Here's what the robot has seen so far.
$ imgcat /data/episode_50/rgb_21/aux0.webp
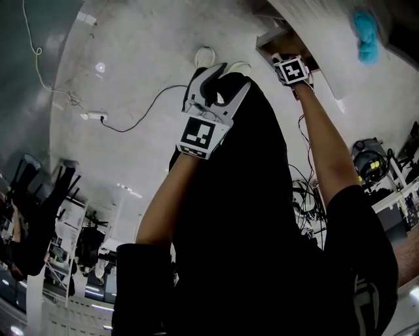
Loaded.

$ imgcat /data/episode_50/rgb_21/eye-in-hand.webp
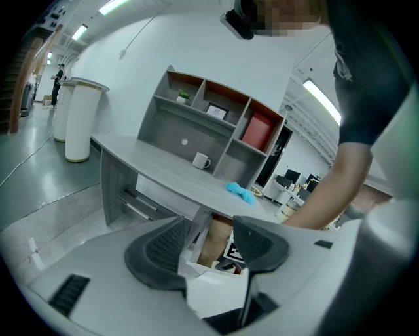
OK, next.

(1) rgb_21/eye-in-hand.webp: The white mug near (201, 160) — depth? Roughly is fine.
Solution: 26in
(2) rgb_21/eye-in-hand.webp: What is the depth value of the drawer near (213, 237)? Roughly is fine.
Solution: 15in
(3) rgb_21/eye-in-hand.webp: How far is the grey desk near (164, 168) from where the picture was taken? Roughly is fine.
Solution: 17in
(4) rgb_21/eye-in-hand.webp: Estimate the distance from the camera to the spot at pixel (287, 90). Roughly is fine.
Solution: 62in
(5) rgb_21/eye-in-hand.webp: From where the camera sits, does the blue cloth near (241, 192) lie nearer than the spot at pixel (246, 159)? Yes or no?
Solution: yes
